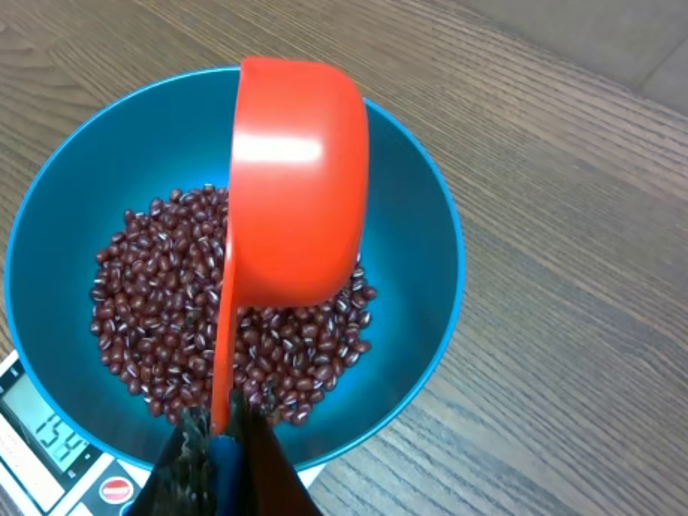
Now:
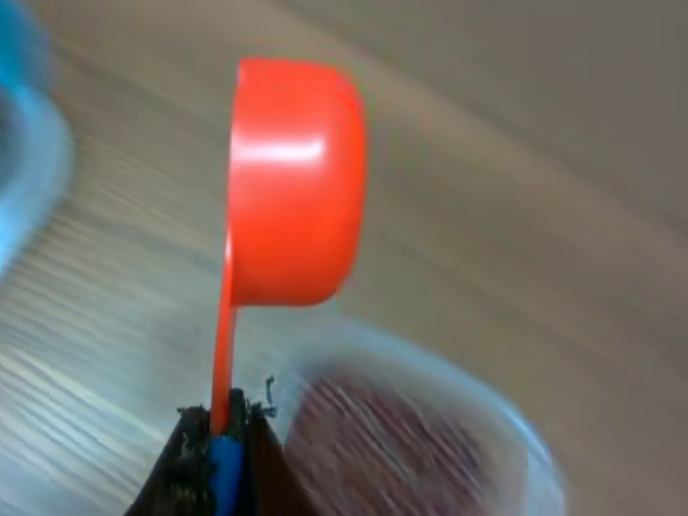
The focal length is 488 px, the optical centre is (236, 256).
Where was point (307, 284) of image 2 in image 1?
moved
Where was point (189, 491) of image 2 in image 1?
on the gripper
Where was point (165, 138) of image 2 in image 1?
[526, 309]
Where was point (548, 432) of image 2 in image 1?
out of view
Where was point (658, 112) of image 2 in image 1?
out of view
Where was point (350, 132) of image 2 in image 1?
moved
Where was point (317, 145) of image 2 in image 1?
moved
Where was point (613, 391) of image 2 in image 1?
out of view
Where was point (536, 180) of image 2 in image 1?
out of view
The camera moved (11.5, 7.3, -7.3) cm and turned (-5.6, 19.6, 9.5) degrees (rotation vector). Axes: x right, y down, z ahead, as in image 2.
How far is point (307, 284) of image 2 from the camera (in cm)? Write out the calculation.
Same point in image 1: it moved, so can't triangulate
Estimated depth ≈ 10.7 cm
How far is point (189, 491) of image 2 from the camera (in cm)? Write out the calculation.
Same point in image 1: it moves with the camera, so can't triangulate
Estimated depth ≈ 6.2 cm
